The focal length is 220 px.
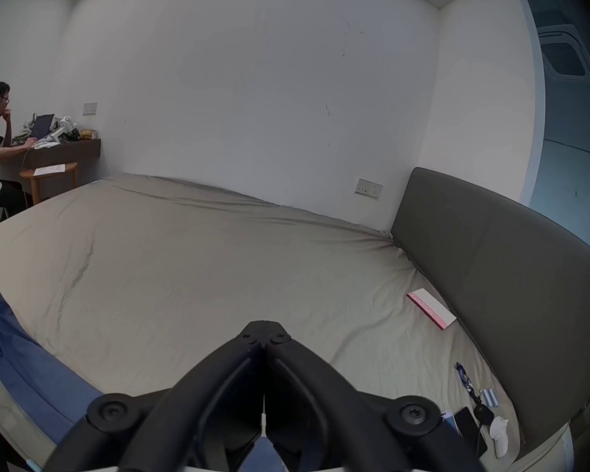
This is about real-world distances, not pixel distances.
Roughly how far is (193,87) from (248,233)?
1.023 m

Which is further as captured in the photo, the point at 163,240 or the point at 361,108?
the point at 361,108

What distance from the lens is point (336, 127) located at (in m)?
1.211

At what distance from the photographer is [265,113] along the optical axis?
116.0 centimetres

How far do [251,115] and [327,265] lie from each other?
971mm

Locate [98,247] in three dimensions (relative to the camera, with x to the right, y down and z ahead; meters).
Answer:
(-0.638, 0.042, 0.513)

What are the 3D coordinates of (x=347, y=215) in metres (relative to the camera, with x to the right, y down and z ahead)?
(0.357, -0.139, 1.444)

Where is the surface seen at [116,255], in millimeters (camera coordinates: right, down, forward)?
(-552, 64, 522)

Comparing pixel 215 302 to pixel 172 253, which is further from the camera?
pixel 172 253

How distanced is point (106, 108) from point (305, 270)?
1801mm

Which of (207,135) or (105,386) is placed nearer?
(105,386)

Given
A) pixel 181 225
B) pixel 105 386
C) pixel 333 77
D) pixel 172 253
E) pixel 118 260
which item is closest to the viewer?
pixel 105 386

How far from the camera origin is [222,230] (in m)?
0.876

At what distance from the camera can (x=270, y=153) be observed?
1.264 metres

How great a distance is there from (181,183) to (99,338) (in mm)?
1168

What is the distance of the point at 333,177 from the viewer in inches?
52.69

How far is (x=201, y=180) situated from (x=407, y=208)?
4.420 ft

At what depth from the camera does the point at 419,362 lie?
489mm

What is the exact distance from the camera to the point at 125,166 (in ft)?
4.017

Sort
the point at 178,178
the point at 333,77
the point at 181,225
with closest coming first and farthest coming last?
the point at 181,225, the point at 333,77, the point at 178,178

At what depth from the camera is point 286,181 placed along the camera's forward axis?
4.399ft

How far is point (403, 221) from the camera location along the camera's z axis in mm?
1313

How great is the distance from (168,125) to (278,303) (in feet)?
4.329
